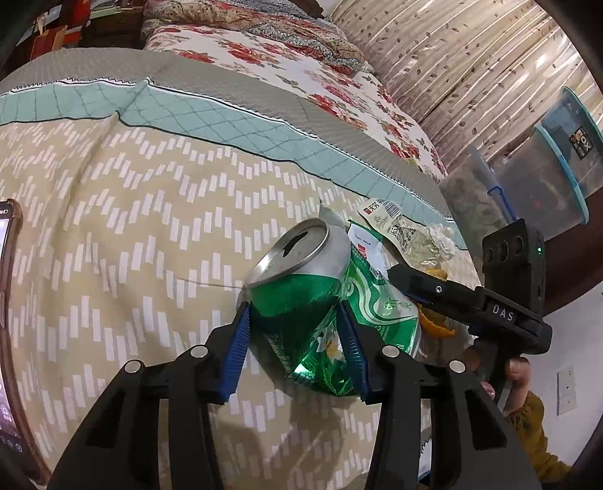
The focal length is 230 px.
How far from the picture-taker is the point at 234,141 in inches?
7.53

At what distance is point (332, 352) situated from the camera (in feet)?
0.353

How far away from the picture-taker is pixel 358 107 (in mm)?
788

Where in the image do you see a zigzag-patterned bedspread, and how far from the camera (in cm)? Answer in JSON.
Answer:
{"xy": [132, 234], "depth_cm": 10.7}

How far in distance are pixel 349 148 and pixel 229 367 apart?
1.153 ft

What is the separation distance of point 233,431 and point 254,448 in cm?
1.6

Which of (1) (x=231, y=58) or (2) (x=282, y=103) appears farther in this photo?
(1) (x=231, y=58)

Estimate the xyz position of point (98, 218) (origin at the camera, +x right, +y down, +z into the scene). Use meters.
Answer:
(-0.115, -0.020, 0.098)

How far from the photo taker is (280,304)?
10.6cm

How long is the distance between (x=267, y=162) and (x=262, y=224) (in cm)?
7.3

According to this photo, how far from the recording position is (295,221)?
18.3 centimetres

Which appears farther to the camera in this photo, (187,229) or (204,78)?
(204,78)

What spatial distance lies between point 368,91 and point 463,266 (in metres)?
1.237

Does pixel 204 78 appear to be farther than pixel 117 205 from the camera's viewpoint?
Yes

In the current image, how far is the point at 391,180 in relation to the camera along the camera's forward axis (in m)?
0.369

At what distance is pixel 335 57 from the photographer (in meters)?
1.021

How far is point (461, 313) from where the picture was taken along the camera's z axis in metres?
0.132

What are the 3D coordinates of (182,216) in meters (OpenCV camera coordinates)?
(-0.071, -0.023, 0.132)
